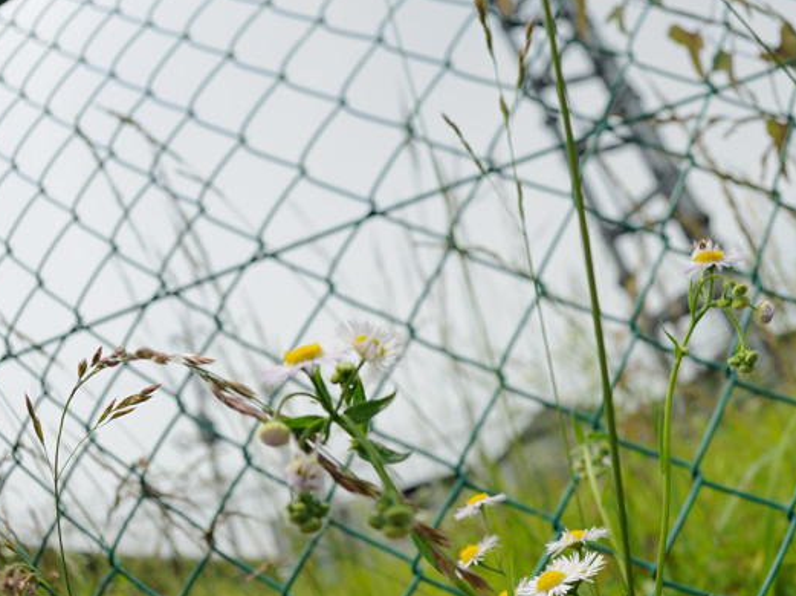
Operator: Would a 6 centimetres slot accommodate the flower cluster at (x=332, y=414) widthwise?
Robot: Yes.
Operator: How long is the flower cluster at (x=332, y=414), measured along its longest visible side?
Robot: 5.9 centimetres.
